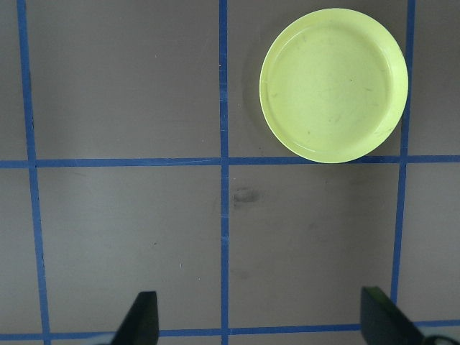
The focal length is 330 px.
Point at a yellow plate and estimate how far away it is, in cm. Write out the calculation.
Position in the image: (333, 86)
Edges: (259, 85), (407, 85)
Span in the image = 407 - 259 = 148 px
Real span ≈ 18.4 cm
Distance from the camera = focal length * real span / span in the image = 330 * 18.4 / 148 = 41.0 cm
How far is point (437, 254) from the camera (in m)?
0.46
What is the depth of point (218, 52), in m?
0.41
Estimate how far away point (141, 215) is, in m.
0.44
